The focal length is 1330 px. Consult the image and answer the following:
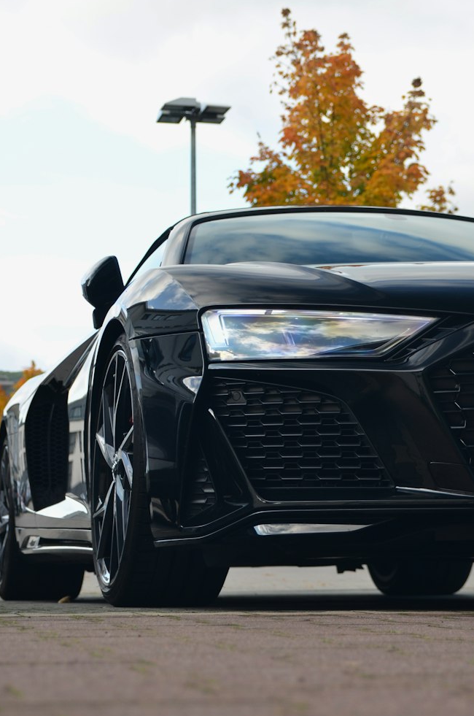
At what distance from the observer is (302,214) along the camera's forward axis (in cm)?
540

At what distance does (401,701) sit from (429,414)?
1849 millimetres

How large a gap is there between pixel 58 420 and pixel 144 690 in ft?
13.0

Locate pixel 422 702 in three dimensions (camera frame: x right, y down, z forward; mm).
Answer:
(285, 528, 2090)

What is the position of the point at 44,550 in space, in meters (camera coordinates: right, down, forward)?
(-0.88, 0.88, 6.15)

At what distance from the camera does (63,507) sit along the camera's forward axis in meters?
5.81

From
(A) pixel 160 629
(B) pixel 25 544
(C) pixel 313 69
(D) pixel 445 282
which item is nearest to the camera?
(A) pixel 160 629

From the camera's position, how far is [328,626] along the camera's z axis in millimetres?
3590

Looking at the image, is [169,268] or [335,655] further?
[169,268]

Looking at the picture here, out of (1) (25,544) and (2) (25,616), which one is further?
(1) (25,544)

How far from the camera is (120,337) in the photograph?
466cm

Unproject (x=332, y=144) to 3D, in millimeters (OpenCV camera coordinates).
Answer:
(1254, -2779, 17329)

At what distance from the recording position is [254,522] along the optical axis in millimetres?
3931

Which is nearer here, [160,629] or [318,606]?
[160,629]

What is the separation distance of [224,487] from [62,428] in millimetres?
2149

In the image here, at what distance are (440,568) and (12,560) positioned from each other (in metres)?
2.22

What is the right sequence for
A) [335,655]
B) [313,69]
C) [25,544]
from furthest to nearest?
[313,69] → [25,544] → [335,655]

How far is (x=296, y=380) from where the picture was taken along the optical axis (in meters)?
3.93

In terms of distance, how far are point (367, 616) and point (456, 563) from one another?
10.3 feet

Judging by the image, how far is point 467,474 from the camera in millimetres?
3924

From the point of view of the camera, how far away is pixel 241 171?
17709mm

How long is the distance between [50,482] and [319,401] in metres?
2.51

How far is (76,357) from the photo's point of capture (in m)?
5.79
